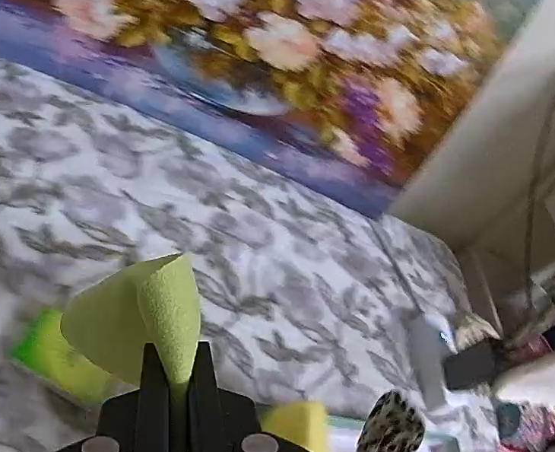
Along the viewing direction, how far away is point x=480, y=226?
767 millimetres.
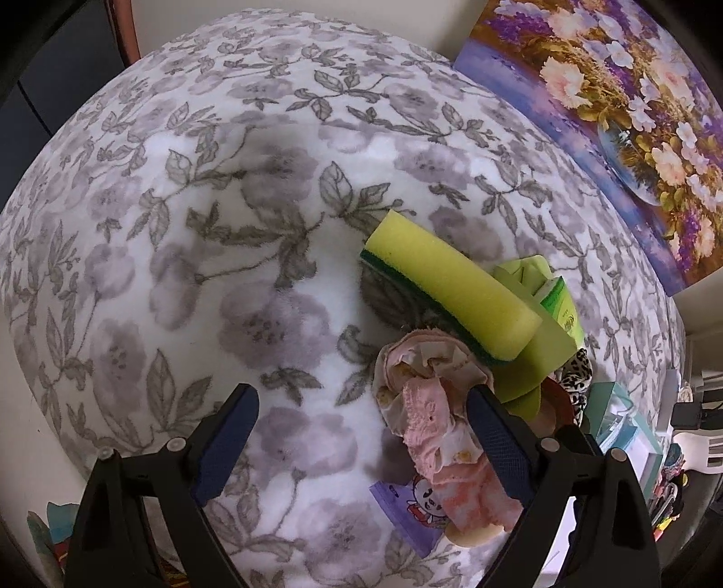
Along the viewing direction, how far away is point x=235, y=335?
165 millimetres.
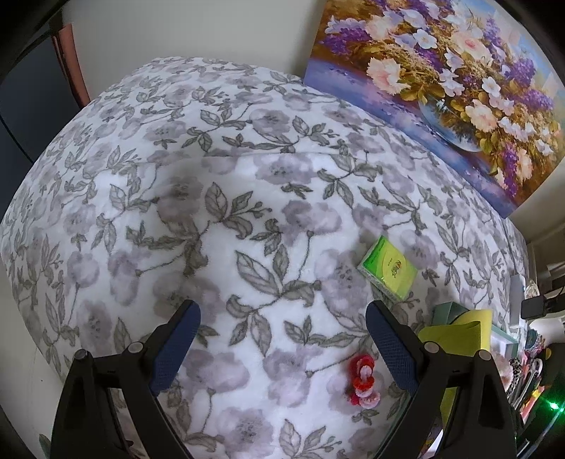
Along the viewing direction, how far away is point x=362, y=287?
226 millimetres.
